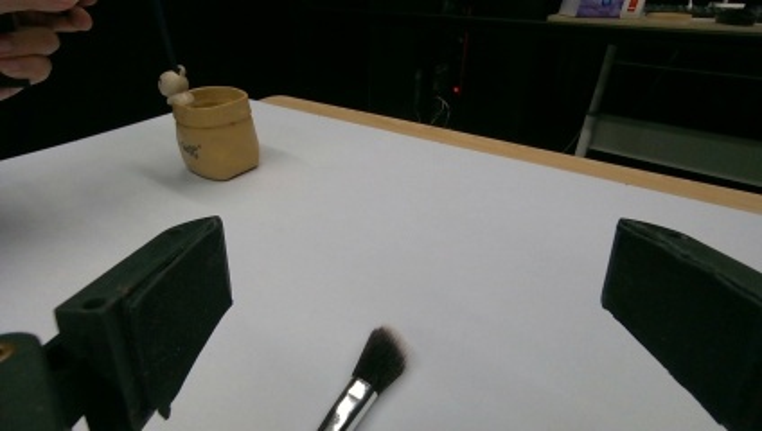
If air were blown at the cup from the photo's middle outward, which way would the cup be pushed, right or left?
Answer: left
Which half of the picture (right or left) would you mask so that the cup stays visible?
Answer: right
